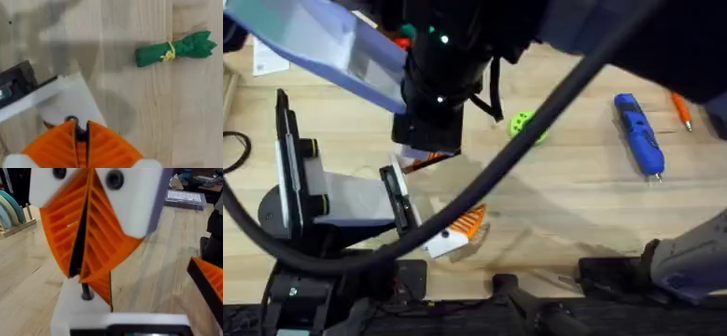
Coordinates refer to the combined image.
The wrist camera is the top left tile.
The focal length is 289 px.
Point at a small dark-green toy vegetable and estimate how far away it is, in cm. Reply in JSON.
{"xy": [177, 49], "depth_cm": 36.4}
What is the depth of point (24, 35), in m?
0.373
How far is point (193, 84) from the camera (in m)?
0.396
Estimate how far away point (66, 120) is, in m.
0.213
